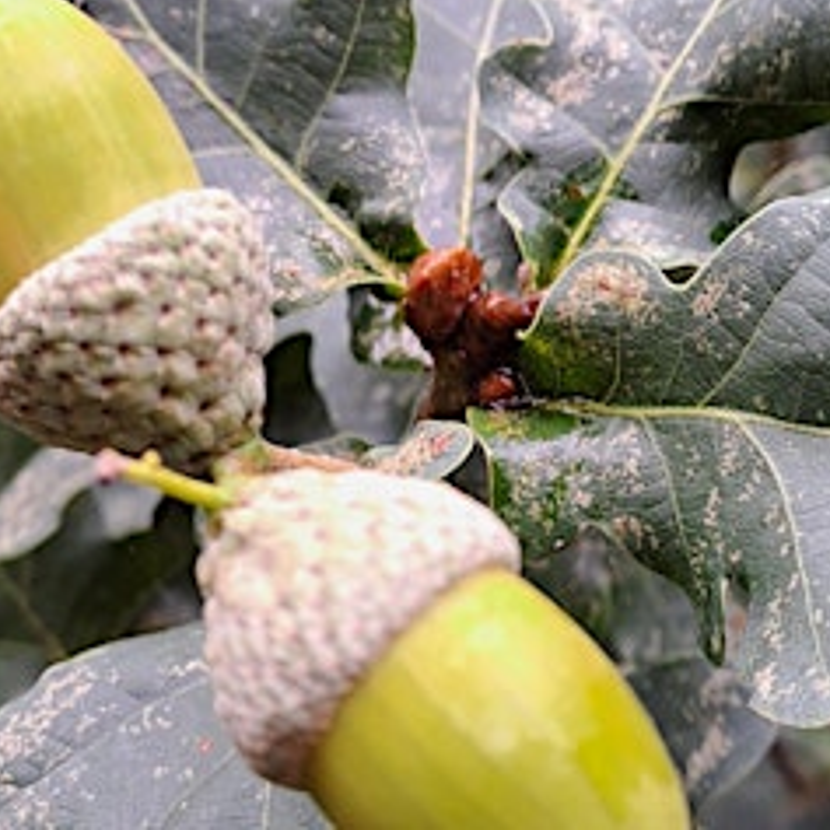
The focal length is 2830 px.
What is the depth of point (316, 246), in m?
0.196
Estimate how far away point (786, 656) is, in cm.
17.3
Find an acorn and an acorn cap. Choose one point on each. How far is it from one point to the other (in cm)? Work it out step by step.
Acorn: pixel (75, 232), depth: about 17.1 cm
Acorn cap: pixel (327, 597), depth: about 15.1 cm
Offset in the image plane: about 2.6 cm
Depth offset = 17.1 - 15.1 = 2.0 cm
Total distance = sqrt(offset in the image plane^2 + depth offset^2) = sqrt(2.6^2 + 2.0^2) = 3.3 cm
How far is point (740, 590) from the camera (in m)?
0.181
